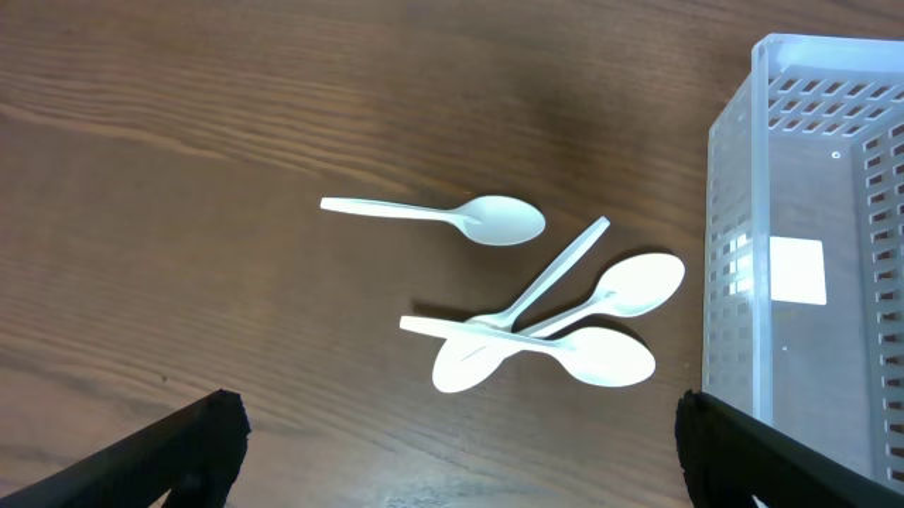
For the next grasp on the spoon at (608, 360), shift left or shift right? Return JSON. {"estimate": "right"}
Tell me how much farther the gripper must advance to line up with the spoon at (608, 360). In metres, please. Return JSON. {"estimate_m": 0.172}
